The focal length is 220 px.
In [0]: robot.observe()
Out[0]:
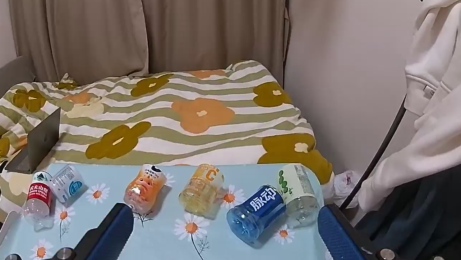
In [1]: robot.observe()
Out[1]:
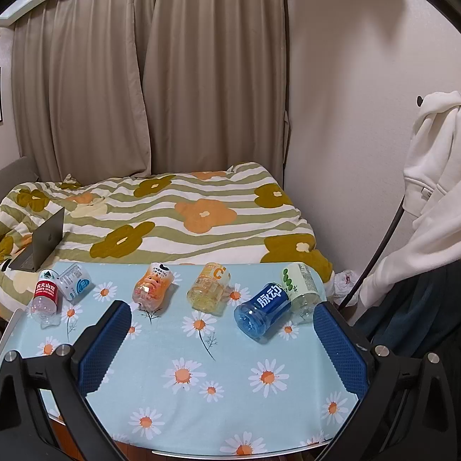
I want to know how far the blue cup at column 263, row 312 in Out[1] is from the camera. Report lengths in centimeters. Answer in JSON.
{"result_cm": 32.6}
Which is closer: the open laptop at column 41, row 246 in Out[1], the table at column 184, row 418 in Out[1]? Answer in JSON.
{"result": "table"}
